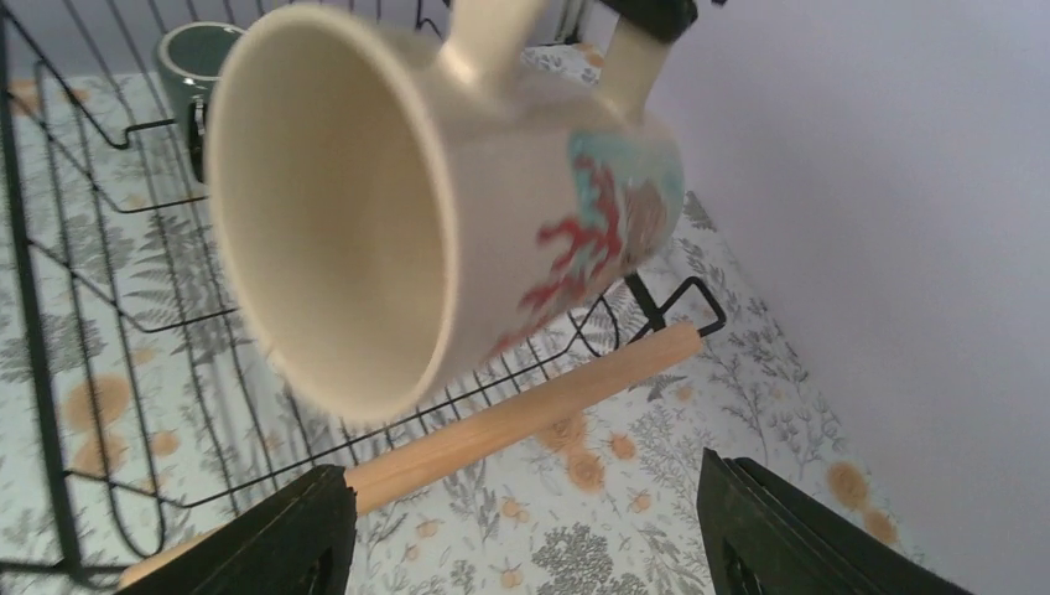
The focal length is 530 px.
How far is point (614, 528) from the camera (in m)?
0.41
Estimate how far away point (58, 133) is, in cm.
47.5
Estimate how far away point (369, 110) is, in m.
0.14
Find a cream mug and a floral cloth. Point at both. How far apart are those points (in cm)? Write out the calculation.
Cream mug: pixel (446, 186), depth: about 9.0 cm
Floral cloth: pixel (562, 517), depth: about 40.4 cm
Difference in the image plane: about 18.7 cm
Depth difference = 40.4 - 9.0 = 31.4 cm
Total distance = sqrt(difference in the image plane^2 + depth difference^2) = sqrt(18.7^2 + 31.4^2) = 36.5 cm
